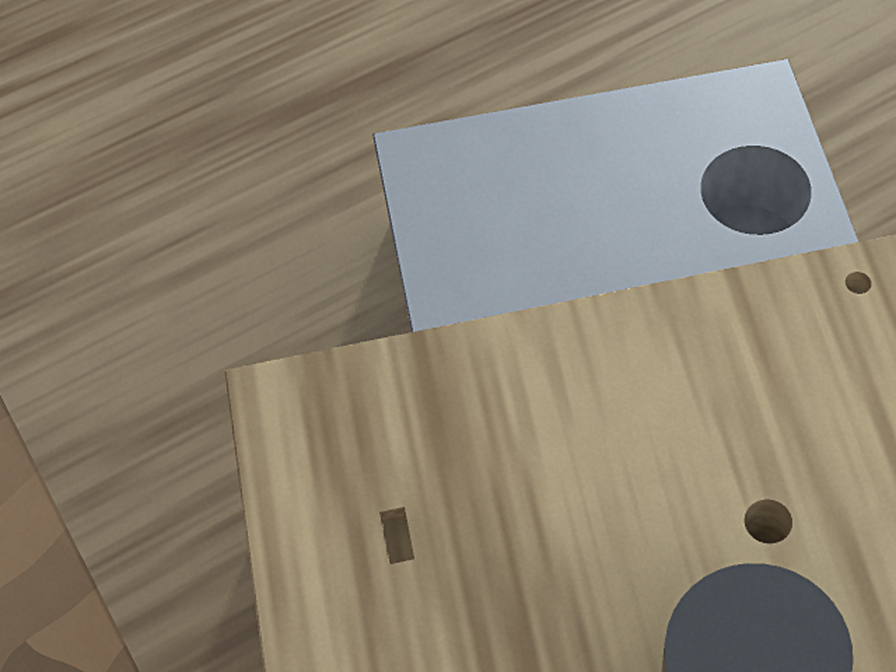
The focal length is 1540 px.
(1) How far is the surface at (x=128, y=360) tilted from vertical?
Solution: 90 deg
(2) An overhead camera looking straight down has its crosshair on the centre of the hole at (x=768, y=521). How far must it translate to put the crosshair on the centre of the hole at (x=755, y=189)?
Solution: 11 centimetres
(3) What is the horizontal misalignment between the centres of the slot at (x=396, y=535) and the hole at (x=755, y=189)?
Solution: 14 centimetres
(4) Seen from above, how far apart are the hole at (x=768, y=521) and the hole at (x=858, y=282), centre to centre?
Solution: 7 centimetres
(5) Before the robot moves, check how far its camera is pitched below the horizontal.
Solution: 58 deg
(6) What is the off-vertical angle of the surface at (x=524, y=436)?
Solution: 90 deg
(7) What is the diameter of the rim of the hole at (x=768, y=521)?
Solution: 1 centimetre
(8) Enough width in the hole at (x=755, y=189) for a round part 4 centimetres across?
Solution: no
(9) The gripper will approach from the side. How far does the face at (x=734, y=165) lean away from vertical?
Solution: 0 deg
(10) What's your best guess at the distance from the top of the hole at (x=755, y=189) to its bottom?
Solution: 3 centimetres
